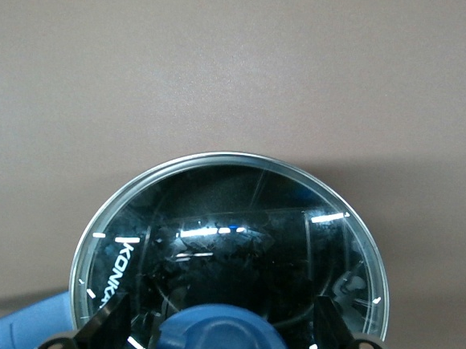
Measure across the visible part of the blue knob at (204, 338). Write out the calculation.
True span ~ 5.0 cm
Edge pixels: (159, 338), (281, 338)
Apparent span = 281 - 159 = 122 px
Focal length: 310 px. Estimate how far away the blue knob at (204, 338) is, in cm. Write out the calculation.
Depth = focal length * true span / apparent span = 310 * 5.0 / 122 = 12.7 cm
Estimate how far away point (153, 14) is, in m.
0.229
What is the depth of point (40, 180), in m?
0.250
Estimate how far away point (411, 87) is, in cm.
23.0
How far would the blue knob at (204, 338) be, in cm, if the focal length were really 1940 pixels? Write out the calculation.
Depth = focal length * true span / apparent span = 1940 * 5.0 / 122 = 79.5 cm
